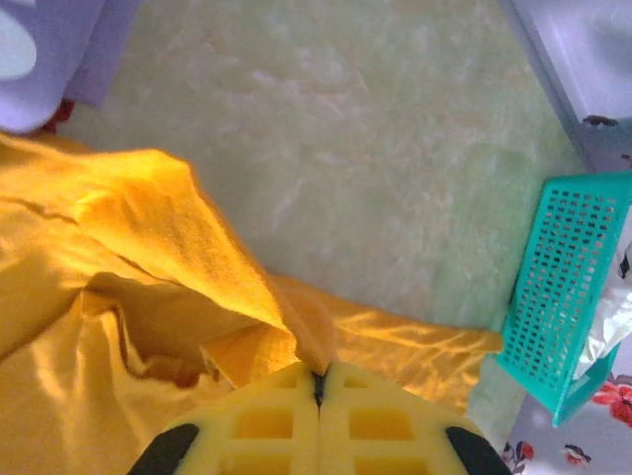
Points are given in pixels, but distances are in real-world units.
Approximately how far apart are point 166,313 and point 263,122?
12.4cm

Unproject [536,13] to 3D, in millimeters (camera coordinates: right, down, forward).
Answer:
(225, -228, 395)

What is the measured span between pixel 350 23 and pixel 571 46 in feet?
1.03

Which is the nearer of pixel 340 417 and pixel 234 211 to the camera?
pixel 340 417

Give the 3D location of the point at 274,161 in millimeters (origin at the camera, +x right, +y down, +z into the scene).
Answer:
(-26, -48, 248)

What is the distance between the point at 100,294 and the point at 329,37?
0.664 ft

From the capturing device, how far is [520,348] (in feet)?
1.77

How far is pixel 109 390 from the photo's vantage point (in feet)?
0.68

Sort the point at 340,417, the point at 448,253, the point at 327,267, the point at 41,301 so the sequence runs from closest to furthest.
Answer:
the point at 340,417 → the point at 41,301 → the point at 327,267 → the point at 448,253

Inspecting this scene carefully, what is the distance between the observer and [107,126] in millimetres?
183

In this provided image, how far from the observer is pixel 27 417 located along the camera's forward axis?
18.7 cm

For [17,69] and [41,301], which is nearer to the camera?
[17,69]

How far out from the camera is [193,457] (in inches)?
2.21

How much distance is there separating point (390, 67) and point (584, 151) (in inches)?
18.89

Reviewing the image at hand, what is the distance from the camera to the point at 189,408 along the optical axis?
0.23 meters

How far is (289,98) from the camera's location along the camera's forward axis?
0.794 ft

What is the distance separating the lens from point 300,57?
0.24 m

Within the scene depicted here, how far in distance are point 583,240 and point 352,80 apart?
0.39 metres

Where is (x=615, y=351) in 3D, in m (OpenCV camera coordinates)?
(0.494, 0.187, 0.641)

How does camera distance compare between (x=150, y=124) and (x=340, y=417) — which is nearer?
(x=340, y=417)

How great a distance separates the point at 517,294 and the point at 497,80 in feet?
1.00

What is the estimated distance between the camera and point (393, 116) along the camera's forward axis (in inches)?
12.10

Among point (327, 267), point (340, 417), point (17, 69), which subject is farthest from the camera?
point (327, 267)
